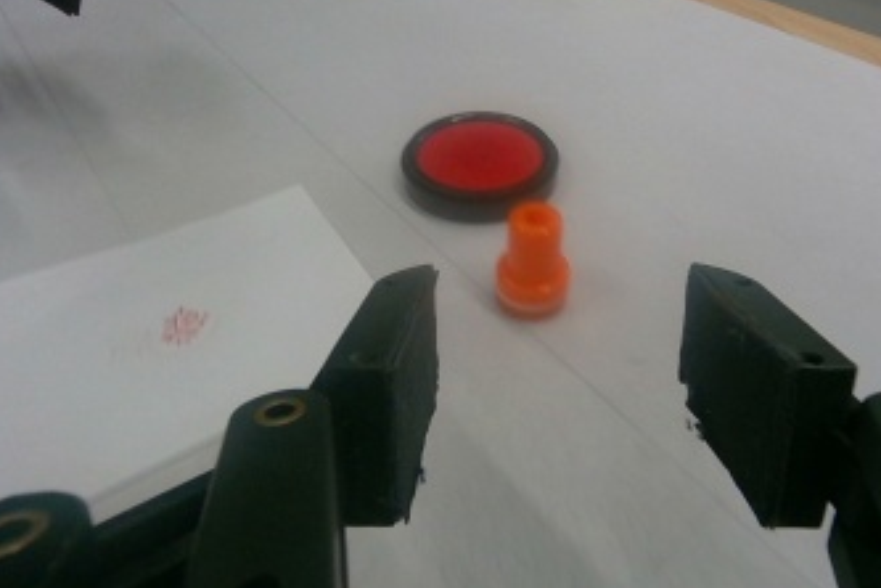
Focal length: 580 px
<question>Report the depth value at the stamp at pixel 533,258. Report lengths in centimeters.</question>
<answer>The camera is 18.5 centimeters from the stamp at pixel 533,258.</answer>
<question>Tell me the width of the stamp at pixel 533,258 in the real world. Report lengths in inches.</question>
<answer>0.9 inches wide.</answer>
